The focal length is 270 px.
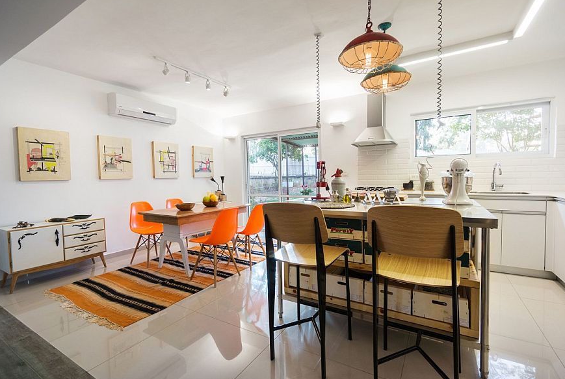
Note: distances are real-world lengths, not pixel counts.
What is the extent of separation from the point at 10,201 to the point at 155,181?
74.3 inches

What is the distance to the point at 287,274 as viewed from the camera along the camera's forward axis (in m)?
2.29

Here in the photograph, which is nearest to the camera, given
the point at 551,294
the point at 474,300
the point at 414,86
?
the point at 474,300

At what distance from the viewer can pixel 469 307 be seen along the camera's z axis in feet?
5.29

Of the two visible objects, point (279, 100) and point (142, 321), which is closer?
point (142, 321)

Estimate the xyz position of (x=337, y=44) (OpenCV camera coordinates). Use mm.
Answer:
(604, -1589, 2925)

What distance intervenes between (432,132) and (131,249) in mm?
5163

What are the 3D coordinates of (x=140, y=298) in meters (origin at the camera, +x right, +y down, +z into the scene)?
(-1.45, 1.11, 2.70)

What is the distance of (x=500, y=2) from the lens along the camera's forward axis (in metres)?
2.24

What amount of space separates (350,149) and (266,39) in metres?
2.56

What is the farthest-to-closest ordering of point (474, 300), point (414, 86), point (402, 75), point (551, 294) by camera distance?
point (414, 86), point (551, 294), point (402, 75), point (474, 300)

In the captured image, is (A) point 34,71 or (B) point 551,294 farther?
(A) point 34,71

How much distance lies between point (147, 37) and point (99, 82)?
1775 millimetres

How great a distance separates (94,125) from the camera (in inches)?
151

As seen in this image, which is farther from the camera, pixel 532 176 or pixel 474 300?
pixel 532 176

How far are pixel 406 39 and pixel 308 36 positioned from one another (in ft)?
3.46

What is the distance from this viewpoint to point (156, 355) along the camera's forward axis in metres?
1.84

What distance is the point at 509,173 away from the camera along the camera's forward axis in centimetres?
366

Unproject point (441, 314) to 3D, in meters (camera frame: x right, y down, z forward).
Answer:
(0.98, 0.77, 1.66)

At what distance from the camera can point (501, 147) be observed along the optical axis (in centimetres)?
379

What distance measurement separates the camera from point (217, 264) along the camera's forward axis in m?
3.77

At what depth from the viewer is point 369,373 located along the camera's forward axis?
1622 millimetres

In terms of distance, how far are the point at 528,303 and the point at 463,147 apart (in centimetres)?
233
